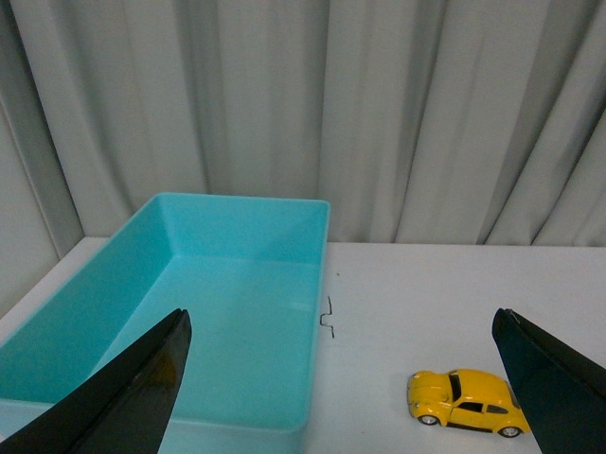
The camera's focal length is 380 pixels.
### From the fingertips, how would one move along the gripper's axes to arrive at the yellow beetle toy at x=467, y=402?
[A] right by 133 mm, up by 219 mm, forward by 129 mm
[B] left by 133 mm, down by 219 mm, forward by 129 mm
[C] right by 133 mm, down by 219 mm, forward by 129 mm
[D] left by 133 mm, up by 219 mm, forward by 129 mm
[C] right by 133 mm, down by 219 mm, forward by 129 mm

### Looking at the wrist camera feed, what's the up/down separation between the small dark squiggle at x=331, y=328 and the gripper's pointing line?
[A] up by 250 mm
[B] down by 250 mm
[B] down by 250 mm

### how far is the small dark squiggle at x=331, y=328 in front of gripper along the direction its pointing
[A] 418 mm
[B] 250 mm
[B] 250 mm

